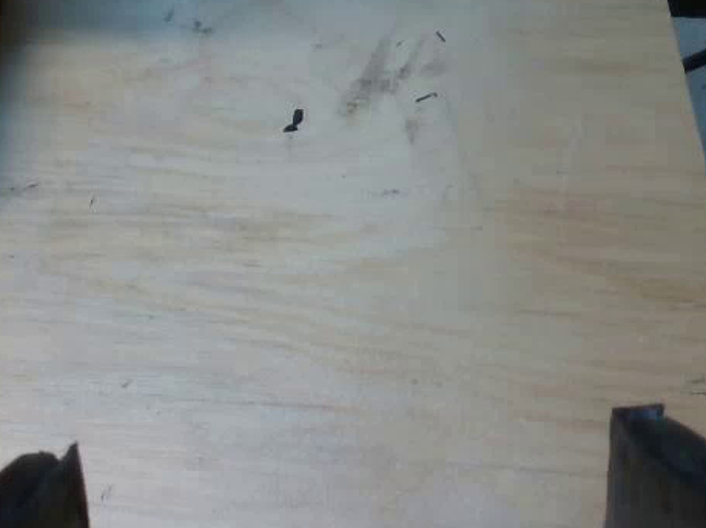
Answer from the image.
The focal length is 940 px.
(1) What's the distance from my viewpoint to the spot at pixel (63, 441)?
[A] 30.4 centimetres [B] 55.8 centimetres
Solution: A
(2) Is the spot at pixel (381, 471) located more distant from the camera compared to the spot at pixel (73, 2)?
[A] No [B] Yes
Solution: A
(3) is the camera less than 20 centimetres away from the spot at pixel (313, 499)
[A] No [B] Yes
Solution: A
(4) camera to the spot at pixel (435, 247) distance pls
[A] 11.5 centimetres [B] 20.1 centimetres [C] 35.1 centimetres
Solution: C
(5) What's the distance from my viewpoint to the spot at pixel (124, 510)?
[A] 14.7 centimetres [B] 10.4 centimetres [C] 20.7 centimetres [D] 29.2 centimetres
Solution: D
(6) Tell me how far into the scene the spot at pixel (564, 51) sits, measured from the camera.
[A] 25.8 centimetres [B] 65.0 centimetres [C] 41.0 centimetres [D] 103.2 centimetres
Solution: C
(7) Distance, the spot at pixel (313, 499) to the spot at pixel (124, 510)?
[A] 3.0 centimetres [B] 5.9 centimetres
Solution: B
